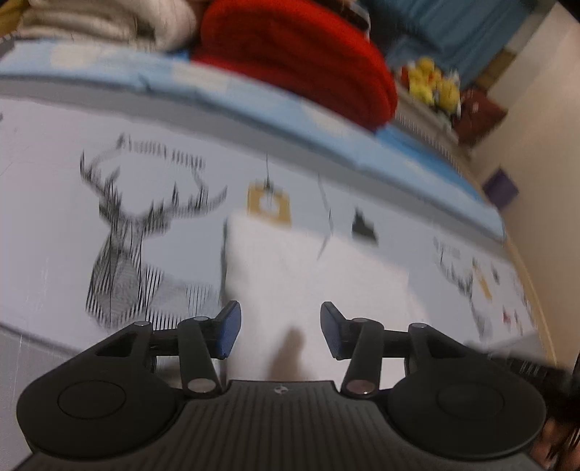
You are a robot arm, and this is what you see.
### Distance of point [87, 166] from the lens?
239 millimeters

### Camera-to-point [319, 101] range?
616 millimeters

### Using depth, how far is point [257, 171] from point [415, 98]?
1188 millimeters

